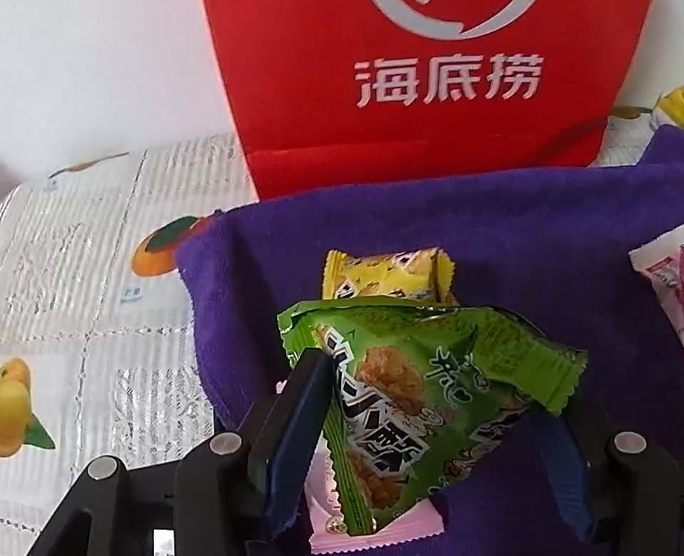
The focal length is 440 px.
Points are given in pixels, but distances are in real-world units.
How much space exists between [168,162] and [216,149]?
0.041 meters

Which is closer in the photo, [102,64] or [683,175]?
[683,175]

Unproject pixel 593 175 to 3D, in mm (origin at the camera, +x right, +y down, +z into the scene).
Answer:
(148, -60, 224)

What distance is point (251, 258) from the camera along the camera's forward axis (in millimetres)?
222

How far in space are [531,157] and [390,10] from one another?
127mm

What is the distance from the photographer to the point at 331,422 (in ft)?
0.361

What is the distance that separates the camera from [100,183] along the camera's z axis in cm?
31.6

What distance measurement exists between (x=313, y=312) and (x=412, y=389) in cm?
3.9

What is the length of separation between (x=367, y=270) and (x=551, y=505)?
0.132 metres

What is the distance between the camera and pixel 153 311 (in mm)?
242

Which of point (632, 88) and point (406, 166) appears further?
point (632, 88)

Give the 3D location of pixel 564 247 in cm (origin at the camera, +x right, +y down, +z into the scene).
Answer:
(12.7, -1.6, 22.8)

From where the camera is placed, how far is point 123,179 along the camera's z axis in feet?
1.035

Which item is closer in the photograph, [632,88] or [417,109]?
[417,109]

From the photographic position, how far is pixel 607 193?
22.7 cm

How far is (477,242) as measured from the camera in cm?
23.5

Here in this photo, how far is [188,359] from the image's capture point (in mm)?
222
